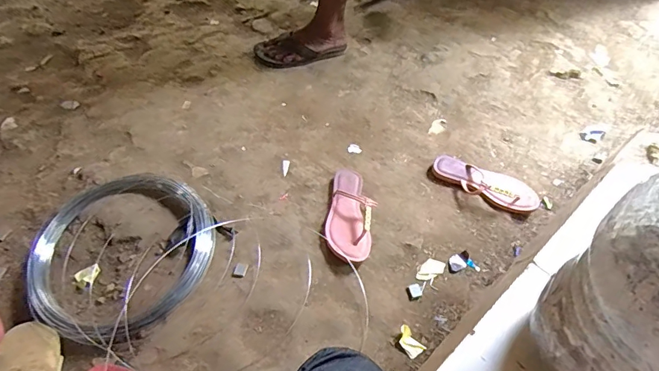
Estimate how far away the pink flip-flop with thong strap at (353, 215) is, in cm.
88.2
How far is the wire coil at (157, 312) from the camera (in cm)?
82.5
